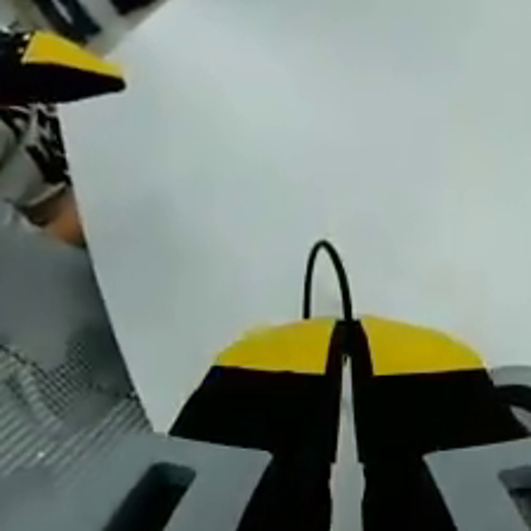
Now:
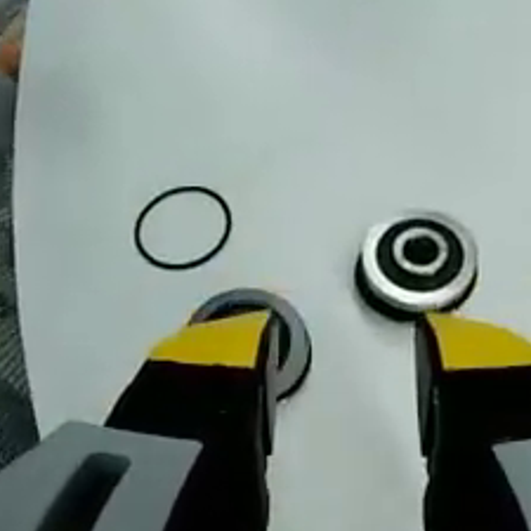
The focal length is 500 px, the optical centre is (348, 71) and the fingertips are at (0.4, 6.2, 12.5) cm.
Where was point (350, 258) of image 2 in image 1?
out of view
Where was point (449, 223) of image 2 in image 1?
out of view
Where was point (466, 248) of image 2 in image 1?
out of view
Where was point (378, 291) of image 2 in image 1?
out of view
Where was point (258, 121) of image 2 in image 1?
[373, 160]
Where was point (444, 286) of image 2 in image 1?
out of view
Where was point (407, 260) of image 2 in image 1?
out of view
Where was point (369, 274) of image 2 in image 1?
out of view
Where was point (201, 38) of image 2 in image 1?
[259, 108]
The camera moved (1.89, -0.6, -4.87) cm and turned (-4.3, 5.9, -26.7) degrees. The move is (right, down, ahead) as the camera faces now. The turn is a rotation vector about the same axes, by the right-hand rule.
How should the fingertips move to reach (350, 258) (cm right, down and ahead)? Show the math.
Match in image 1: out of view, so can't triangulate
Estimated depth ~ 18.6 cm
Right of the camera ~ 0.1 cm
Down from the camera ~ 7.3 cm
Offset = (right, down, depth) - fingertips = (0.1, 7.3, 18.6) - (0.4, 6.2, 12.5) = (-0.3, 1.1, 6.1) cm
Between the fingers? no
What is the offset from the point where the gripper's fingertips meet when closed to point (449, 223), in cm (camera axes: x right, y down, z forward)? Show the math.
Match in image 1: out of view, so can't triangulate
Estimated depth ~ 17.6 cm
Right of the camera ~ 3.7 cm
Down from the camera ~ 5.6 cm
Offset = (right, down, depth) - fingertips = (3.7, 5.6, 17.6) - (0.4, 6.2, 12.5) = (3.3, -0.6, 5.1) cm
Between the fingers? no
